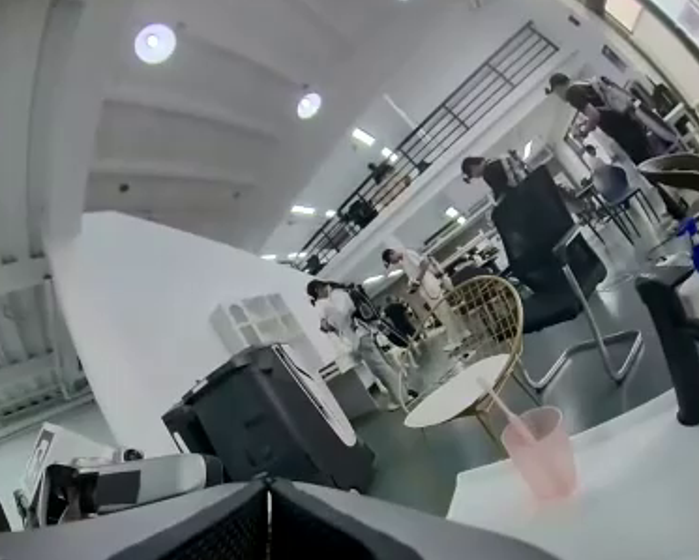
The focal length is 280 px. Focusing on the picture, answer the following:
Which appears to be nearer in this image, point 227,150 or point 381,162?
point 227,150

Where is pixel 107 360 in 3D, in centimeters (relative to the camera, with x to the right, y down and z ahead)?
(-122.0, 37.1, 106.2)

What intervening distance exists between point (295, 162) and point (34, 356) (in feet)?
19.248

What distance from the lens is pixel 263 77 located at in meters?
4.375

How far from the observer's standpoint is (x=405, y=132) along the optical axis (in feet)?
18.948

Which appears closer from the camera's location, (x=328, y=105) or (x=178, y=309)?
(x=178, y=309)

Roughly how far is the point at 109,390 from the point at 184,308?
4.988 ft

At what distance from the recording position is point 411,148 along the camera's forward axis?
18.758 ft

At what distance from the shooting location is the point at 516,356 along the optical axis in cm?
71.3

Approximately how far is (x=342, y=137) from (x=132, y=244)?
16.362 ft

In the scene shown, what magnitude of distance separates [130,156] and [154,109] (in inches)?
35.11

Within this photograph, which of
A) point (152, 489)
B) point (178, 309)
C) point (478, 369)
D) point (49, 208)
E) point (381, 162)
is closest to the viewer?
point (152, 489)

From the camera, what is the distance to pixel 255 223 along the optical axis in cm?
651.2

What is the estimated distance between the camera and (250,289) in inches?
133.68

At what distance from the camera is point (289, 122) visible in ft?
17.849

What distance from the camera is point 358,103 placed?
5796mm

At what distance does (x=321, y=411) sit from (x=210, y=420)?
1.938 feet

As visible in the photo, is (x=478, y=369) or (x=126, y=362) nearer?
(x=478, y=369)

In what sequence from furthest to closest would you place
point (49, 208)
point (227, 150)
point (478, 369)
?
point (227, 150), point (49, 208), point (478, 369)

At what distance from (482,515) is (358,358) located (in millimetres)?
2497

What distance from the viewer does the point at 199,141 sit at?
450.9 cm

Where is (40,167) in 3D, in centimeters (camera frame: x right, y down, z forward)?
(-158.8, -73.7, 96.1)

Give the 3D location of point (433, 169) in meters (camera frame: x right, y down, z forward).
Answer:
(1.599, -2.063, 5.402)
